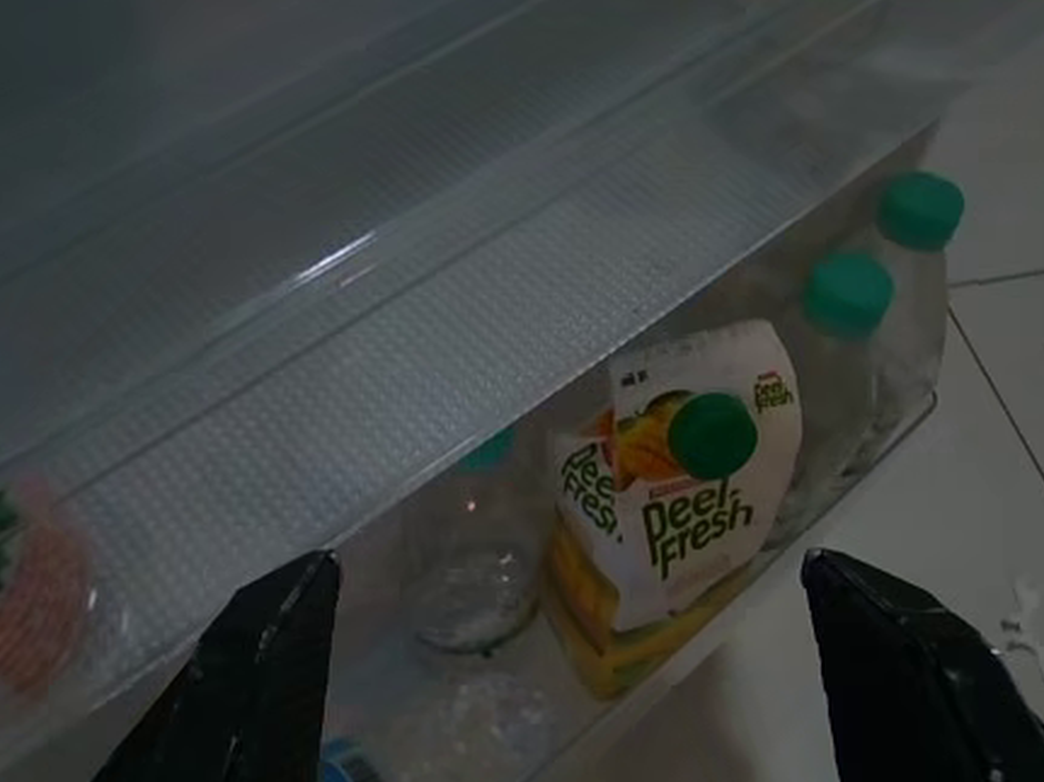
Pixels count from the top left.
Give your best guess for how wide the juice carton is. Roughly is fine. ~7 cm
